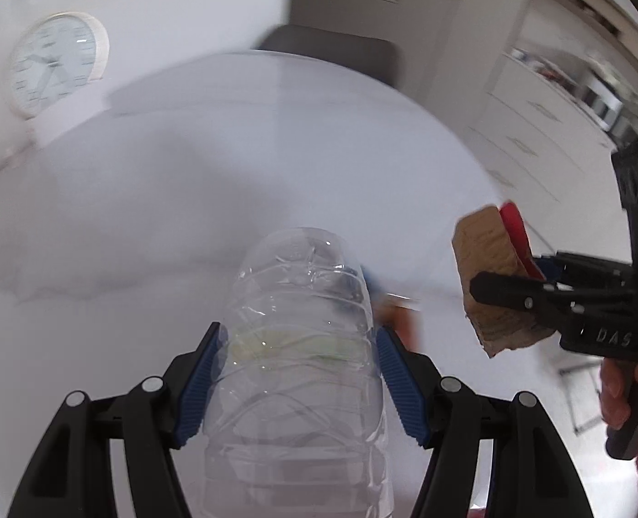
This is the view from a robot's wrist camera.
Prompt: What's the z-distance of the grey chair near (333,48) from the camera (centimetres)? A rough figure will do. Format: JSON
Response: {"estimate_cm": 68}

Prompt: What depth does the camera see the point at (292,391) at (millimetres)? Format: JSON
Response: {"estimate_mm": 99}

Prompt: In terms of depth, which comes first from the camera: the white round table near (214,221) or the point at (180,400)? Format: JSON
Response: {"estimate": "point at (180,400)"}

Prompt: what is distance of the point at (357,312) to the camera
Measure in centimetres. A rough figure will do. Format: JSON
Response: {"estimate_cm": 12}

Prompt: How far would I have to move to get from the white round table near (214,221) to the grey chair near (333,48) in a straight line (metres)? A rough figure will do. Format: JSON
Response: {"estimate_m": 0.74}

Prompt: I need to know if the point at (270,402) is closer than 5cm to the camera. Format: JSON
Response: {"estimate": false}

